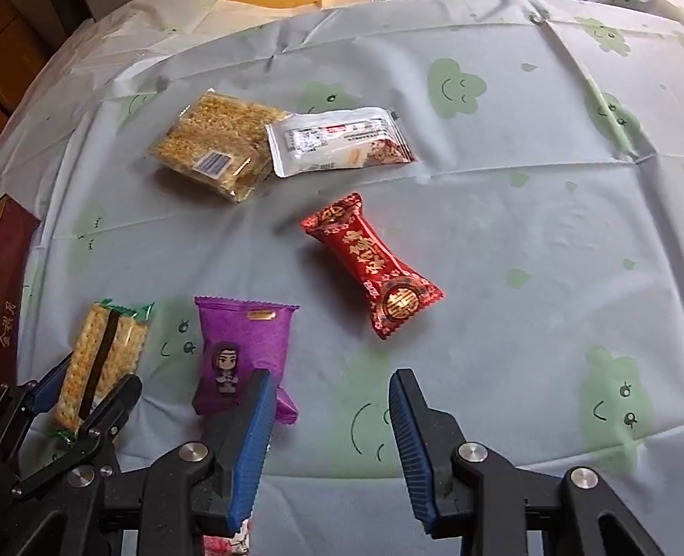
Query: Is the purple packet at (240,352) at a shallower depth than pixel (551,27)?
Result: yes
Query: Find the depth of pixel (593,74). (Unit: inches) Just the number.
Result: 9.0
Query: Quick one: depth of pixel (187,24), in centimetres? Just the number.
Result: 59.1
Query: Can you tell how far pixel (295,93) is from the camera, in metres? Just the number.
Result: 0.281
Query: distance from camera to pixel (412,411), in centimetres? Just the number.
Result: 9.5
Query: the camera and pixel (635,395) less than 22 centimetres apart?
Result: yes
